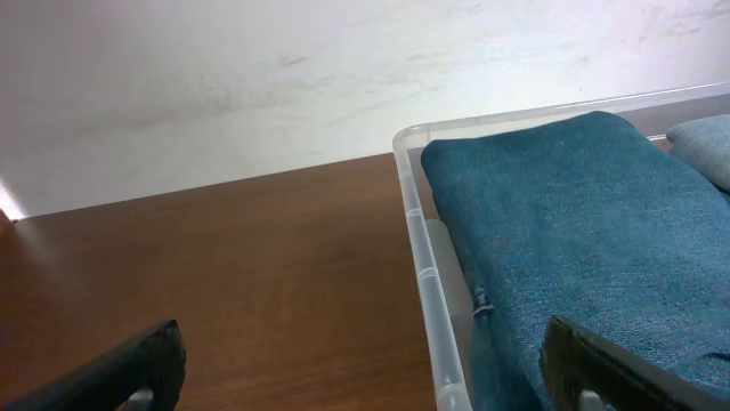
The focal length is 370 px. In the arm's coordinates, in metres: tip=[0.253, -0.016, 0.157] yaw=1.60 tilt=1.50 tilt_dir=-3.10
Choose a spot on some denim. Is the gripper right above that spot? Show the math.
Denim: at (586, 220)
Spot straight below the gripper: below the image
Gap right in the image ≈ 0.117 m
Gap up in the image ≈ 0.107 m
Image right, in the arm's axes = (cos(yaw), sin(yaw)) = (cos(1.60), sin(1.60)) = (-0.029, 1.000)
Image up, in the arm's axes = (-sin(yaw), cos(yaw)) = (-1.000, -0.029)
Move = gap right × image right + gap up × image up = 0.117 × (-0.029, 1.000) + 0.107 × (-1.000, -0.029) = (-0.110, 0.114) m
New position = tip + move = (0.253, -0.016) + (-0.110, 0.114) = (0.143, 0.098) m
Distance to move = √((-0.110)² + 0.114²) = 0.158 m
Lined up (within 0.02 m)? 0.158 ≥ 0.02, so no
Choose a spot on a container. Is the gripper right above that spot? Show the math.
Container: at (655, 110)
Spot straight below the gripper: below the image
Gap right in the image ≈ 0.245 m
Gap up in the image ≈ 0.250 m
Image right, in the arm's axes = (cos(yaw), sin(yaw)) = (cos(1.60), sin(1.60)) = (-0.029, 1.000)
Image up, in the arm's axes = (-sin(yaw), cos(yaw)) = (-1.000, -0.029)
Move = gap right × image right + gap up × image up = 0.245 × (-0.029, 1.000) + 0.250 × (-1.000, -0.029) = (-0.257, 0.238) m
New position = tip + move = (0.253, -0.016) + (-0.257, 0.238) = (-0.004, 0.222) m
Distance to move = √((-0.257)² + 0.238²) = 0.350 m
Lined up (within 0.02 m)? 0.350 ≥ 0.02, so no
